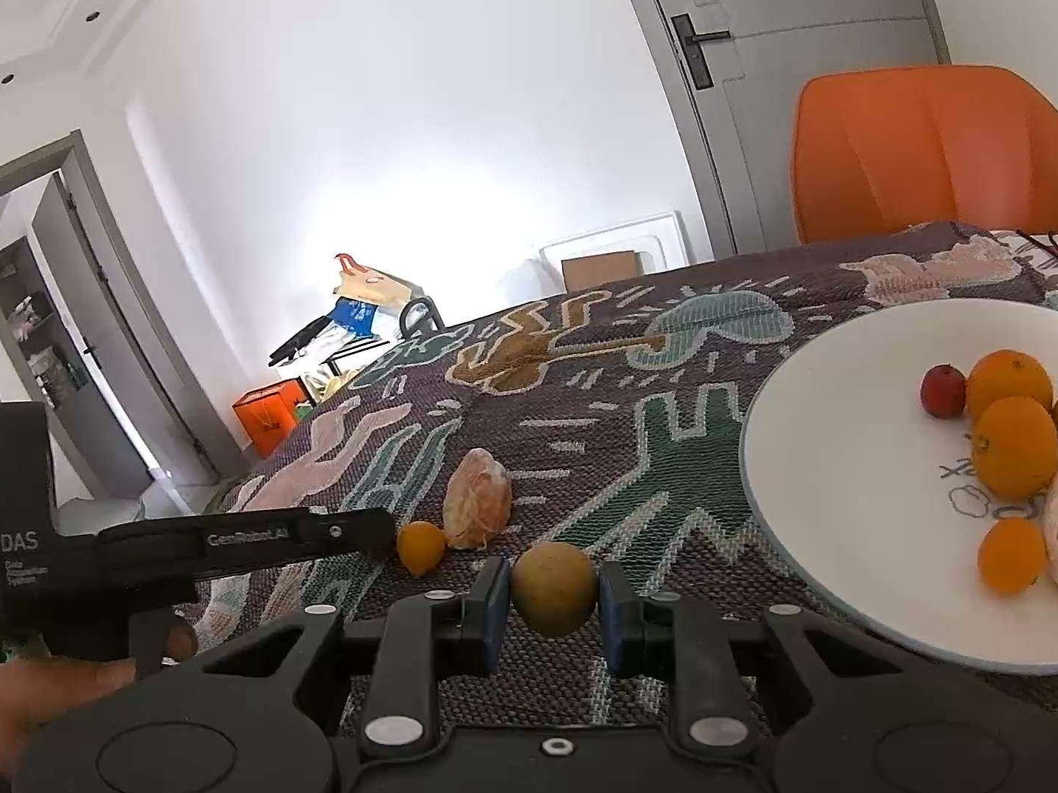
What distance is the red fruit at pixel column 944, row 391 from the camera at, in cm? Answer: Approximately 20.1 centimetres.
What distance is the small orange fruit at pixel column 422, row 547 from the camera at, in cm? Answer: Approximately 25.3 centimetres.
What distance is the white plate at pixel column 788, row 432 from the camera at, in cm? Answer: Approximately 20.3 centimetres.
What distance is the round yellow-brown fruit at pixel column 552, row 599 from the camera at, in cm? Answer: Approximately 11.7 centimetres.
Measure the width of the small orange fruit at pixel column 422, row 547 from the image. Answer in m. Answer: Looks like 0.025 metres.
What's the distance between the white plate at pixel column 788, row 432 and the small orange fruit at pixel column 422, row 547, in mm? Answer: It's about 170 millimetres.
